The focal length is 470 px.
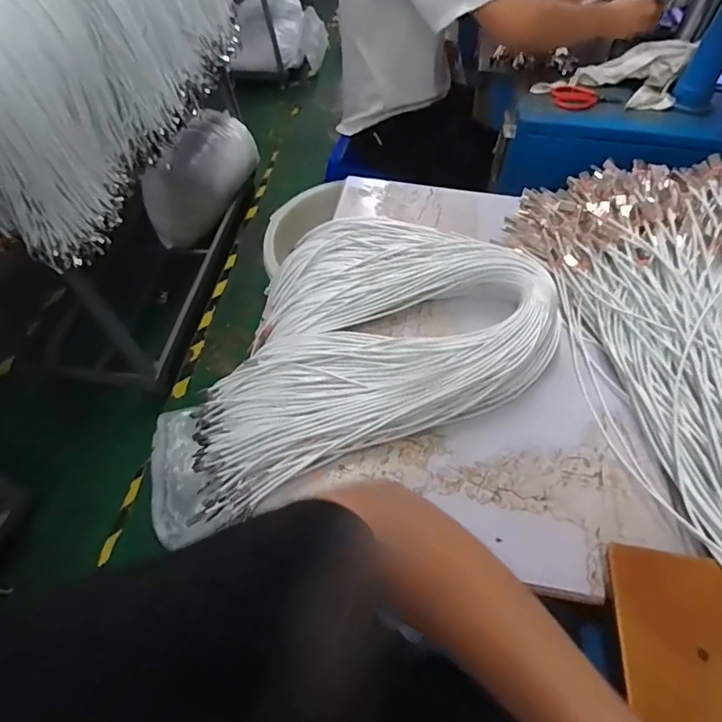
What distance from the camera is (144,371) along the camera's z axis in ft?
4.445

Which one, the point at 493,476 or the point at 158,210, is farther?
the point at 158,210

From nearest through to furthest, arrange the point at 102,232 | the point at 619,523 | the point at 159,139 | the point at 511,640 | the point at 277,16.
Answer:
the point at 511,640, the point at 619,523, the point at 102,232, the point at 159,139, the point at 277,16

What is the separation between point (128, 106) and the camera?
1021 millimetres

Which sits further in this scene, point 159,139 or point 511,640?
point 159,139

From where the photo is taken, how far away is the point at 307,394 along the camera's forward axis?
512 mm

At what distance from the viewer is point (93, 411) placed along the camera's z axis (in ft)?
4.183

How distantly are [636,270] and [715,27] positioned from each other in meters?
0.552

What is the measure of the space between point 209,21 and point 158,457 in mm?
1179

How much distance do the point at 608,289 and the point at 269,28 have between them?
2.301 meters

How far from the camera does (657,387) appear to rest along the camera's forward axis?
505mm

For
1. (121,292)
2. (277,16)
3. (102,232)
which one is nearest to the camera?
(102,232)

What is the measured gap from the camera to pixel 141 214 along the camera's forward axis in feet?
5.459

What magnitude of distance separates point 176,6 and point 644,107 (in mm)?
1073

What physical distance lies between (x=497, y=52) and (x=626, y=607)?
1009mm

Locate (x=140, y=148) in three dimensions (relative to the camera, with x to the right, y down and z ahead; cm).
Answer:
(-51.2, -49.5, 108.9)

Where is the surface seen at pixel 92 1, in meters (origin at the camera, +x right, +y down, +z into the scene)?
(-0.514, -0.689, 0.897)

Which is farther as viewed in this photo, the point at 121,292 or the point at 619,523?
the point at 121,292

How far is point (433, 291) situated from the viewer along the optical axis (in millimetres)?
593

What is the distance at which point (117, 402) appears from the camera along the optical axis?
129.9 centimetres

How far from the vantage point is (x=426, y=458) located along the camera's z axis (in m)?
0.499

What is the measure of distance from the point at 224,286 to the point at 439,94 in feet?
3.271

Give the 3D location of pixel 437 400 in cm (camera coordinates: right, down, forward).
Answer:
(8.2, 4.3, 50.2)
